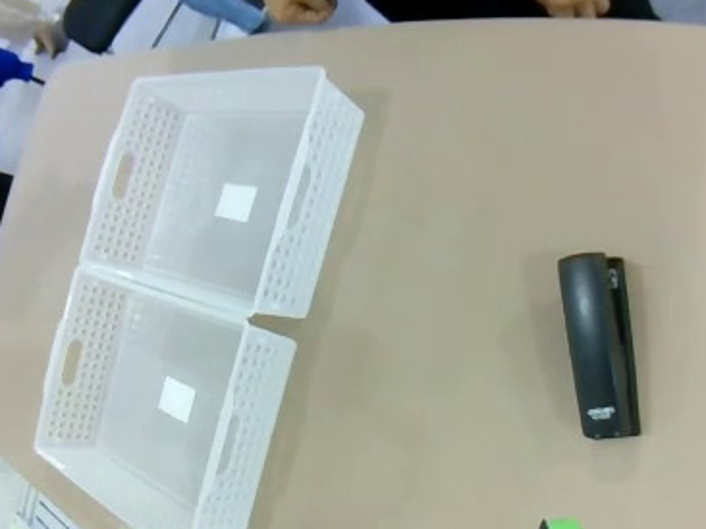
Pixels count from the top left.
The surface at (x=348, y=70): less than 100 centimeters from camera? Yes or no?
yes
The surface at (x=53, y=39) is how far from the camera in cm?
322.0
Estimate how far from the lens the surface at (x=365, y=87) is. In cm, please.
63.1
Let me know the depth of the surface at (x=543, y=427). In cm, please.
46.0
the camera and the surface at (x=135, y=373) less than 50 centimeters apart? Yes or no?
no
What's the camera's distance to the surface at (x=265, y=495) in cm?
59.3
